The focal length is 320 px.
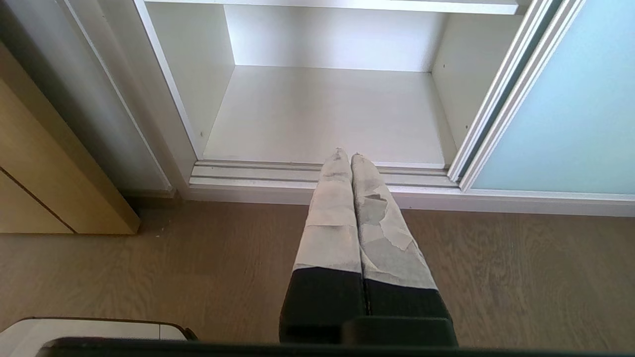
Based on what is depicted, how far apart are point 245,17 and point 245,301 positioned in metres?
0.931

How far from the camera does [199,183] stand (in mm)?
898

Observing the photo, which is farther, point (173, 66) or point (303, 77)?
point (303, 77)

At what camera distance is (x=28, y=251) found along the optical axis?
2.728 feet

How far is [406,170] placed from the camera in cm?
93.9

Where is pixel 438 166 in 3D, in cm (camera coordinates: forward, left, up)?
(94.7, -35.6, 4.4)

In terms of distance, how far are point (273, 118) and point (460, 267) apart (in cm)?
71.5

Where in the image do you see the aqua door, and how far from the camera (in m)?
[571,124], 0.686 m

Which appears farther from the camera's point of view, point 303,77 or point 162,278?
point 303,77

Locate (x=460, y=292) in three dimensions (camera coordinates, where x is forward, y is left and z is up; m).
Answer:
(0.792, -0.352, -0.277)

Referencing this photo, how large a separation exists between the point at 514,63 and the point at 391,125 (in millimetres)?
462

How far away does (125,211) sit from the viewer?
801 mm

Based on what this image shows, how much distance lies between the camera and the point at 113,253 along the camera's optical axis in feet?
2.740

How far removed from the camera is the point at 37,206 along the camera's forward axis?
2.420ft

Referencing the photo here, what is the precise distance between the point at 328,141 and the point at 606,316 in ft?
2.755

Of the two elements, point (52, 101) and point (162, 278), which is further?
point (162, 278)

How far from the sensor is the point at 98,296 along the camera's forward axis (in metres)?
0.767

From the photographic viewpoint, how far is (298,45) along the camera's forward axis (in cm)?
118.2
